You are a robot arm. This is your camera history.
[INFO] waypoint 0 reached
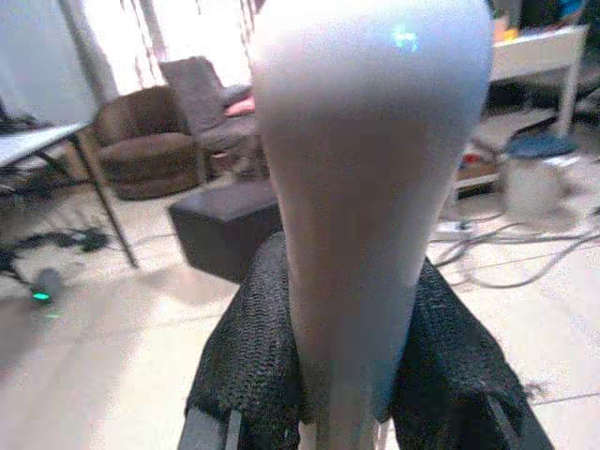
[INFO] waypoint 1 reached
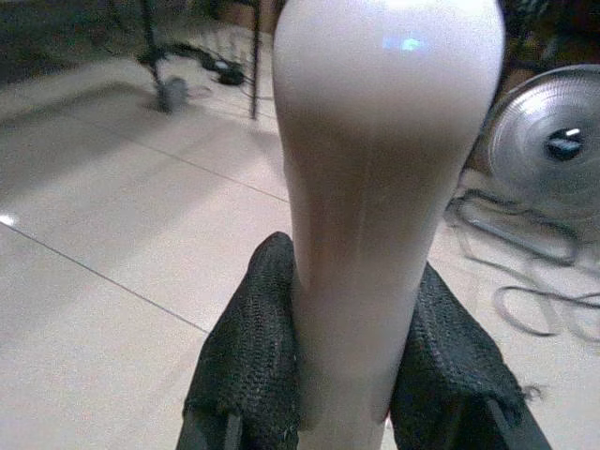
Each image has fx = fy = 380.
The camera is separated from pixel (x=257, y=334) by 0.06 meters.
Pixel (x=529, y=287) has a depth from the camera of 0.97 meters.
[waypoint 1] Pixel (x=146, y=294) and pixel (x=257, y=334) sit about 0.84 meters from each other.
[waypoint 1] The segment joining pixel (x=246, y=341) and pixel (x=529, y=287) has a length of 1.09 meters.
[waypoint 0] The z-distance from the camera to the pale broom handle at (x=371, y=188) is 0.06 meters.
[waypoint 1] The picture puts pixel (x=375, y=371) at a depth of 0.06 meters.
